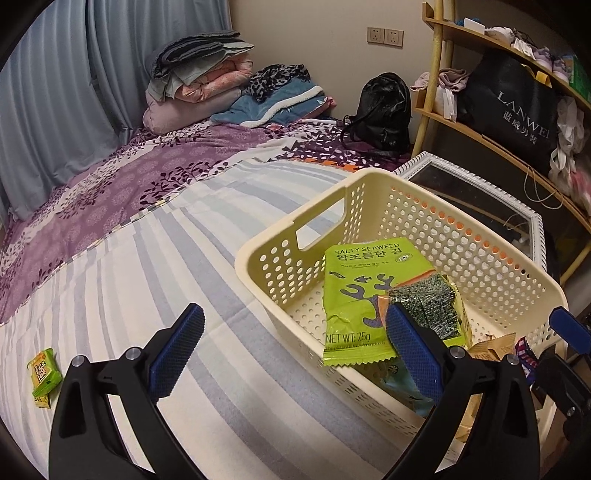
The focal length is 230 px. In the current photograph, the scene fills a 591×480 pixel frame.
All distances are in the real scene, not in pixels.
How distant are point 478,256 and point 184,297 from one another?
33.8 centimetres

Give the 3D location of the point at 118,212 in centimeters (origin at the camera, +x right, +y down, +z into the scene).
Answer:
(-53.3, -9.2, 53.9)

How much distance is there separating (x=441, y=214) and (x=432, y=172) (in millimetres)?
378

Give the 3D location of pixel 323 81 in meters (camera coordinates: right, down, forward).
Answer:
(0.158, -0.851, 0.980)

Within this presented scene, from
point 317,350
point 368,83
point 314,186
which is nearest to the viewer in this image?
point 317,350

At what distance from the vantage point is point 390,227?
256 mm

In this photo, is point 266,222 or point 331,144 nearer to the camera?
point 266,222

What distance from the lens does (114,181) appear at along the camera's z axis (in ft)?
2.245

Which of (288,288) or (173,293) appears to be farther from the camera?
(173,293)

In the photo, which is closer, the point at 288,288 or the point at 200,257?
the point at 288,288

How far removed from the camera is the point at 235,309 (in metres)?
0.236

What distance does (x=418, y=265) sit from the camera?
0.141m

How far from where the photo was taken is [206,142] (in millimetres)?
823

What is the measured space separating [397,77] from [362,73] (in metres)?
0.276

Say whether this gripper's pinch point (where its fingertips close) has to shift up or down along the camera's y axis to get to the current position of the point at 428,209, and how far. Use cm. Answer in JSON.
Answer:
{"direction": "up", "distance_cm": 6.9}

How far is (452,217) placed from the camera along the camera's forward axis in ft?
0.619

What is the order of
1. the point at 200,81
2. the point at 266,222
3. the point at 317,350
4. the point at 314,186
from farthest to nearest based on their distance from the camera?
the point at 200,81
the point at 314,186
the point at 266,222
the point at 317,350

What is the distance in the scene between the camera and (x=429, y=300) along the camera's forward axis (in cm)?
10.8

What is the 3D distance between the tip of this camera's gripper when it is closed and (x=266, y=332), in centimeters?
10.6

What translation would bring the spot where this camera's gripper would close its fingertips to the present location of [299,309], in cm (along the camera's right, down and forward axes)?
(0.7, 3.6, 10.2)

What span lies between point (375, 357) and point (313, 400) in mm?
109

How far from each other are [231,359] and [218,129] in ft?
3.271

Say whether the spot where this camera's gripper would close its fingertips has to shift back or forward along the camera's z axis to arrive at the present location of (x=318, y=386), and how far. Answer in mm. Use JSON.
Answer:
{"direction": "forward", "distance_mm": 44}

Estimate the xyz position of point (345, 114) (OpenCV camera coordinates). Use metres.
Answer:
(0.270, -0.663, 1.028)

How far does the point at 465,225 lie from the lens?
0.589ft

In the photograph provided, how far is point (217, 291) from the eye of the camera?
25.4 cm

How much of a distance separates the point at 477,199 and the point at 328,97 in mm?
927
